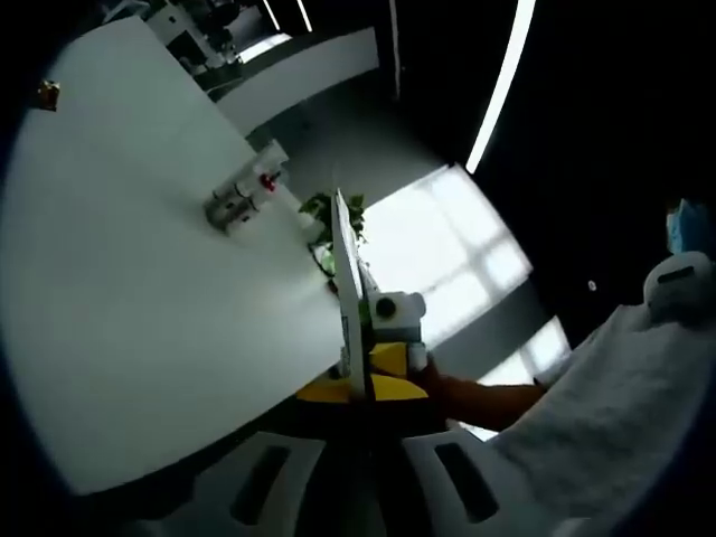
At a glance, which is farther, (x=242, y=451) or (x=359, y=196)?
(x=359, y=196)

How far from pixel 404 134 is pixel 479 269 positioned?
2.05m

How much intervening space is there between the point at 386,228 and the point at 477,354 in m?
1.79

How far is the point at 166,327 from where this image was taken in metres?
0.18

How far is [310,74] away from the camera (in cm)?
208.3

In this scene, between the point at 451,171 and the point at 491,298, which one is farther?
the point at 451,171

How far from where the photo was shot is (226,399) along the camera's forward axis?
20.2cm

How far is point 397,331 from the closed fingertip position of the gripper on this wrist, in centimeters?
14.6

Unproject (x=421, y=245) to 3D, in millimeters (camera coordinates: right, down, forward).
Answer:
(670, -260, 2638)

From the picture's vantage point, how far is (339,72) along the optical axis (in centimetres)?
222.3

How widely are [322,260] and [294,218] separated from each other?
28.1 cm

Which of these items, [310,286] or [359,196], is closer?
[310,286]

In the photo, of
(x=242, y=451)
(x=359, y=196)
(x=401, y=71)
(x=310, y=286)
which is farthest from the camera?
(x=401, y=71)

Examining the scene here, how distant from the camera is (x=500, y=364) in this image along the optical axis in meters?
2.27

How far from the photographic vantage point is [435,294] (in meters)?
2.52

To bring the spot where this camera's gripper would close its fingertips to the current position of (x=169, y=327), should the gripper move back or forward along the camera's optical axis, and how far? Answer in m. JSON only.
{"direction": "forward", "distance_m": 0.058}

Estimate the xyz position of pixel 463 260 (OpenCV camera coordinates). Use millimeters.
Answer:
(1163, -95, 2551)

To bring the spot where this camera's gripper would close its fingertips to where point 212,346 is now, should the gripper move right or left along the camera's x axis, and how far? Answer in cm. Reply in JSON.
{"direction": "left", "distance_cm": 17.8}

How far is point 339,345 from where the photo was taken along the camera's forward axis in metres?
0.74

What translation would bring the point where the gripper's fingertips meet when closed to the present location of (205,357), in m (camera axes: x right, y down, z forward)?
(-0.176, 0.051, 0.088)

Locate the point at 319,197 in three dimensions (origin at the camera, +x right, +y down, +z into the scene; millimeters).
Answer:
(-236, -391, 1255)

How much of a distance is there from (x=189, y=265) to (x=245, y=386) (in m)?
0.18

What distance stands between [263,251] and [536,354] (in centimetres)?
312.5

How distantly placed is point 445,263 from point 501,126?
5.702 ft

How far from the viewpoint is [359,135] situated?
295.0cm

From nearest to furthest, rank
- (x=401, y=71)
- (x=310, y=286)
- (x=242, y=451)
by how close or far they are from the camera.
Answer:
(x=242, y=451)
(x=310, y=286)
(x=401, y=71)

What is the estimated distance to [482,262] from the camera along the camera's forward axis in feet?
8.27
